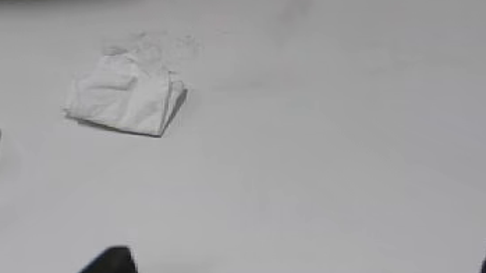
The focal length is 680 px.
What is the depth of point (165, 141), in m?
0.414
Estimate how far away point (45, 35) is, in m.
0.476
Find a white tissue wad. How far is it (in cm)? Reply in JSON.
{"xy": [131, 92], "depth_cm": 42.8}
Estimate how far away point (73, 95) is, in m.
0.423
